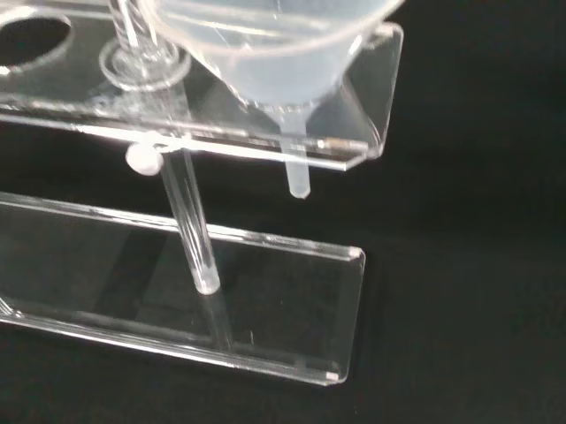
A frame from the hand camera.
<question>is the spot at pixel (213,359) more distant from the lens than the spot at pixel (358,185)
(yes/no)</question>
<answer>No</answer>
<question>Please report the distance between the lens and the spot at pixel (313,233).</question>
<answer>38.6 cm</answer>
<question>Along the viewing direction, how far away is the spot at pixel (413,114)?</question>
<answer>46.2 cm</answer>
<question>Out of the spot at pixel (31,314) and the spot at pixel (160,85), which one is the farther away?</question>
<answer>The spot at pixel (31,314)</answer>
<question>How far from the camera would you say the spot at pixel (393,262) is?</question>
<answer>36.9 cm</answer>
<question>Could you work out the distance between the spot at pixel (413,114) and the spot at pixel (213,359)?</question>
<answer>26.8 cm</answer>
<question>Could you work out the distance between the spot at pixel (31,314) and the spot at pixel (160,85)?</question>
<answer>21.9 cm</answer>
